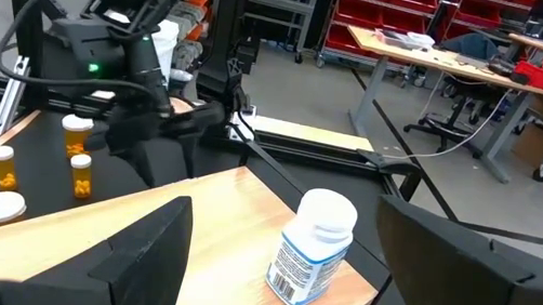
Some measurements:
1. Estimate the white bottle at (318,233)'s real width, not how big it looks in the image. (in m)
Roughly 0.046 m.
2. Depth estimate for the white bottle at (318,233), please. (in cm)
It's 23.3 cm away.
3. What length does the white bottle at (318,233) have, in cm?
Estimated 8.9 cm.
